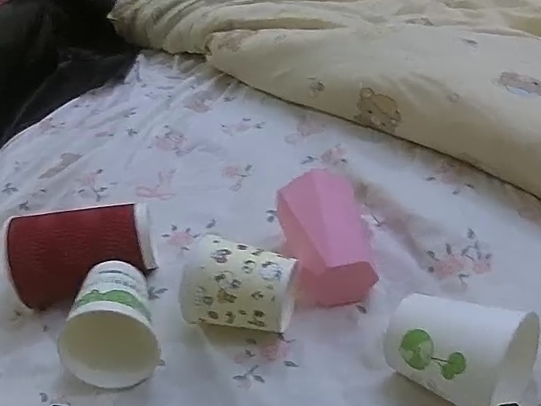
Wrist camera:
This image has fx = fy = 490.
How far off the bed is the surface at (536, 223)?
1.9 cm
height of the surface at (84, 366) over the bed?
2.5 cm
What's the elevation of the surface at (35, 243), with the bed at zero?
6.6 cm
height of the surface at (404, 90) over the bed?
6.9 cm
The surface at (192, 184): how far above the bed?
0.0 cm
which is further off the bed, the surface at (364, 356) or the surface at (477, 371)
The surface at (477, 371)
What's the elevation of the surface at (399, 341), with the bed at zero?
3.7 cm
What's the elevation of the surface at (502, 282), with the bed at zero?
1.7 cm
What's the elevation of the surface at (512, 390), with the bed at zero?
2.1 cm
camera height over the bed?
27.6 cm
